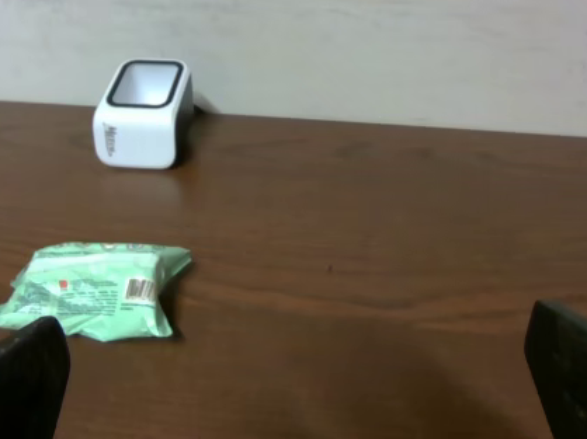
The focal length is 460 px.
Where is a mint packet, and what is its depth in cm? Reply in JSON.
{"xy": [91, 284], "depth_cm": 30.0}
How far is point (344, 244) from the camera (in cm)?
39.5
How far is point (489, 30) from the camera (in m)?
0.549
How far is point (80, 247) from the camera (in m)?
0.328
